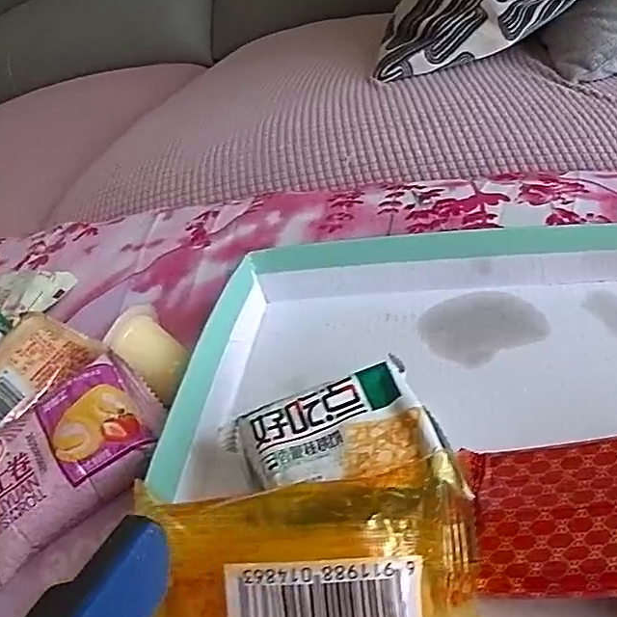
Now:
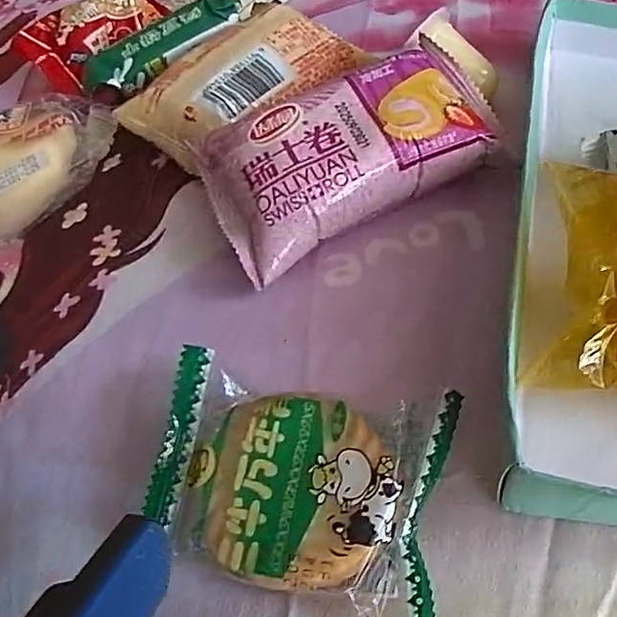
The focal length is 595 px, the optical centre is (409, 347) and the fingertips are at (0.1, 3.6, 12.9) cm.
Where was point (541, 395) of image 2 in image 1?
out of view
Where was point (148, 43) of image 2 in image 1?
out of view
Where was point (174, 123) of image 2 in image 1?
out of view
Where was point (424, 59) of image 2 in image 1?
[99, 373]
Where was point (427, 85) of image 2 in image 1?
[91, 405]
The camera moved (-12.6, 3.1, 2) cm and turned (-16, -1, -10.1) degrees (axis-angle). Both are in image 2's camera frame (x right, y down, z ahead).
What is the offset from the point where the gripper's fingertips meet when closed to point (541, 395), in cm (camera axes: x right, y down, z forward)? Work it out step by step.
Same point in image 1: out of view, so can't triangulate
Estimated depth ≈ 16.5 cm
Right of the camera = (x - centre x) * depth / focal length = (541 - 409) * 16.5 / 595 = 3.7 cm
Down from the camera = (y - centre y) * depth / focal length = (395 - 347) * 16.5 / 595 = 1.3 cm
Offset = (right, down, depth) - fingertips = (3.7, 1.3, 16.5) - (0.1, 3.6, 12.9) = (3.6, -2.3, 3.6) cm
Between the fingers? no
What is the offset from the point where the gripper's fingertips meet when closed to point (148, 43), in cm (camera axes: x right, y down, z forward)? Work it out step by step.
Same point in image 1: out of view, so can't triangulate
Estimated depth ≈ 21.6 cm
Right of the camera ≈ -11.4 cm
Down from the camera ≈ -13.2 cm
Offset = (right, down, depth) - fingertips = (-11.4, -13.2, 21.6) - (0.1, 3.6, 12.9) = (-11.5, -16.8, 8.7) cm
Between the fingers? no
